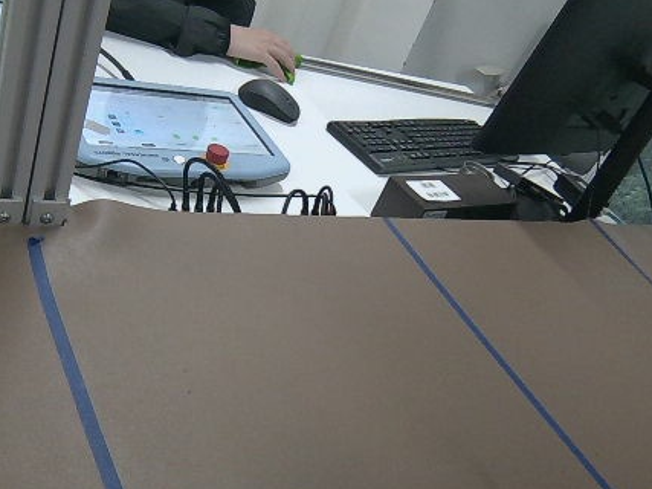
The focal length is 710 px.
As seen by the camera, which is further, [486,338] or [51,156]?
[486,338]

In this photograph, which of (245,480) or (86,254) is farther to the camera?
(86,254)

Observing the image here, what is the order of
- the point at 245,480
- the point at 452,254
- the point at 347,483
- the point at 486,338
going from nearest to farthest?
the point at 245,480 < the point at 347,483 < the point at 486,338 < the point at 452,254

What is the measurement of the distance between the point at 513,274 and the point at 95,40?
537 millimetres

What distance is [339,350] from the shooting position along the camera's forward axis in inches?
23.54

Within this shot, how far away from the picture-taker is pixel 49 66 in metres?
0.495

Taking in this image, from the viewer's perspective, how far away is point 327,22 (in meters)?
2.600

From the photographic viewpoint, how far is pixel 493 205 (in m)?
1.069

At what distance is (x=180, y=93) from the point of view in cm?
105.3

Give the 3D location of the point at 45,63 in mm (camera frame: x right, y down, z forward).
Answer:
(-193, -124, 492)

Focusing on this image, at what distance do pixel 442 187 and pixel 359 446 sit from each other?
60.0 centimetres

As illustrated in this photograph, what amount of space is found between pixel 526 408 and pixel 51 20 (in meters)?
0.494

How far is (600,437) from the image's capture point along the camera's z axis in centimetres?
64.3

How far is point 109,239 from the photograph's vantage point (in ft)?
1.956

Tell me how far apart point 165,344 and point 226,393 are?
60 millimetres

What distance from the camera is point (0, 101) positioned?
1.619 ft

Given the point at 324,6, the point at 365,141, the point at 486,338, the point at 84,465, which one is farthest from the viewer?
the point at 324,6

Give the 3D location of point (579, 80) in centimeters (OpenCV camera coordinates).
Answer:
(36.4, -23.5, 104.2)

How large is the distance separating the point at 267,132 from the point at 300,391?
66.6 cm

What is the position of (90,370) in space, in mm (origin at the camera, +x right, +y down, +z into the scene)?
(-161, 86, 477)

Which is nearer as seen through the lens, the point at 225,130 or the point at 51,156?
the point at 51,156

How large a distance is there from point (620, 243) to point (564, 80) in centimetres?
25.0

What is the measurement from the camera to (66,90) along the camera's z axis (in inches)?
20.18
